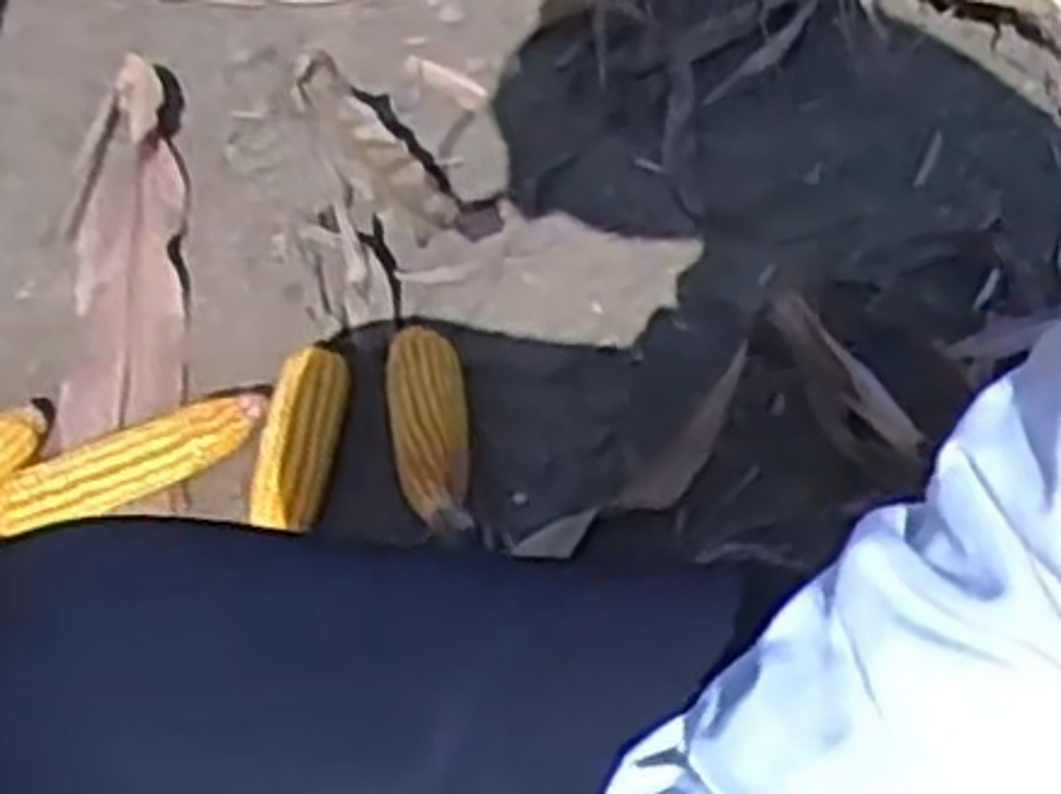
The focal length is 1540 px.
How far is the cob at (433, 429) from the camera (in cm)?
100.1
